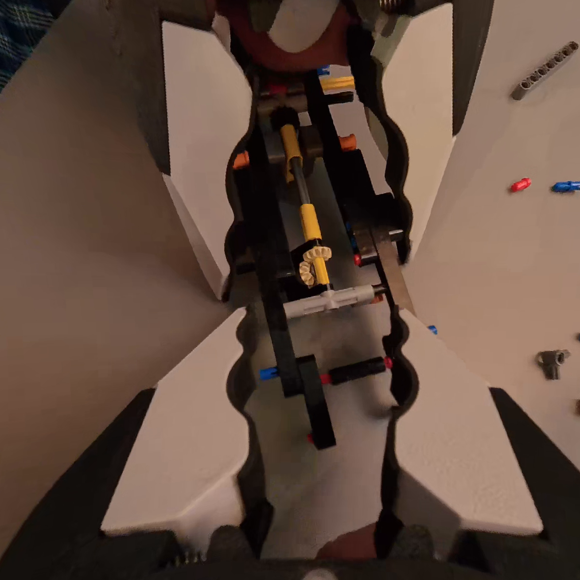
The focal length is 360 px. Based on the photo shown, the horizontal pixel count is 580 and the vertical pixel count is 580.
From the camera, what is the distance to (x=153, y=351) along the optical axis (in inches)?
6.81

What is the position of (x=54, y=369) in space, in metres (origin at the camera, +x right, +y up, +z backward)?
(-0.105, -0.038, -0.169)

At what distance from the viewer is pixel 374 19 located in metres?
0.115

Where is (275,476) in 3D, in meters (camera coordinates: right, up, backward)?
(-0.006, -0.088, -0.155)

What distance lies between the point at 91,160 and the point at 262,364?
0.135 m

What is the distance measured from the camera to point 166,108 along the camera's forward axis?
0.120 m

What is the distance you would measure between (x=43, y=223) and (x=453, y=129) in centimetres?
18.9

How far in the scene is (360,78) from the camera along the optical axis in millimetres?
142

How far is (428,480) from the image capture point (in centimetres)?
6.1

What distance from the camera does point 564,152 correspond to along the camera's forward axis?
0.218m

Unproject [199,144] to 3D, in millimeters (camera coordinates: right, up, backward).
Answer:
(-28, 45, -127)

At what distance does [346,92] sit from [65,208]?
147 millimetres

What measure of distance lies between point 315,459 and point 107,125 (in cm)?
20.0

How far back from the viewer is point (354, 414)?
0.165m

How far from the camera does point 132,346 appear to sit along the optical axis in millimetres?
174

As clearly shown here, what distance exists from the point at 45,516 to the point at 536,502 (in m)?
0.087

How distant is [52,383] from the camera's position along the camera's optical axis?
0.167 metres
